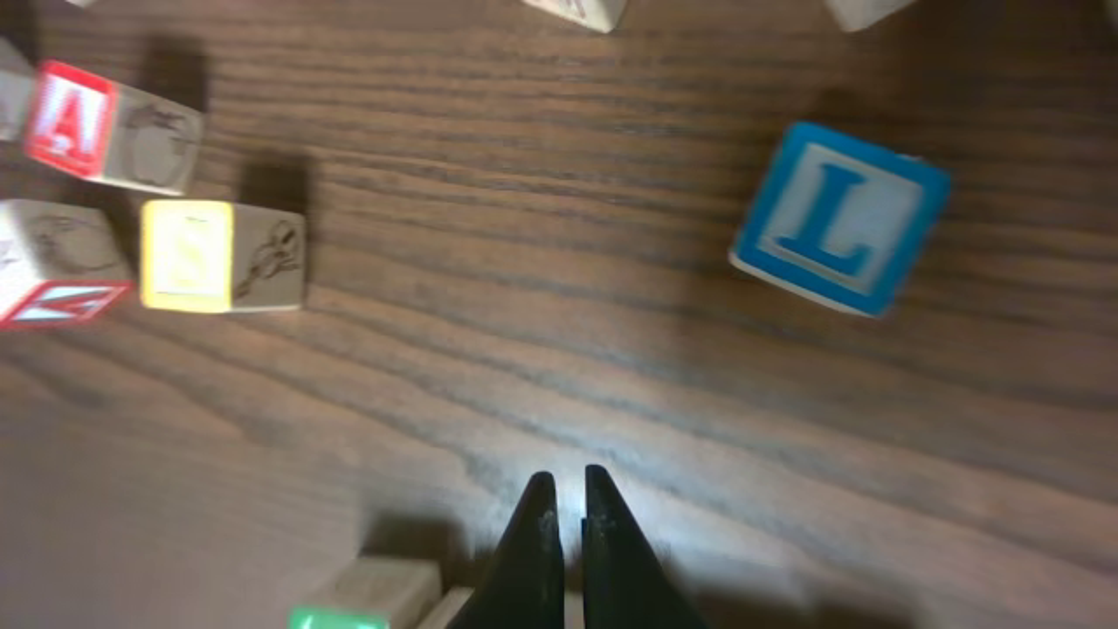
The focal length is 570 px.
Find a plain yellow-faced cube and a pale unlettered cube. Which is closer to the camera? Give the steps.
Plain yellow-faced cube: pixel (222, 264), depth ~ 15.0 cm
Pale unlettered cube: pixel (63, 268), depth ~ 17.6 cm
Comparison: 15.0 < 17.6
Closer to the camera: plain yellow-faced cube
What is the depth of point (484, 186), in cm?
16.2
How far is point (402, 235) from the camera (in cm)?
16.9
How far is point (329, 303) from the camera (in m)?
0.177
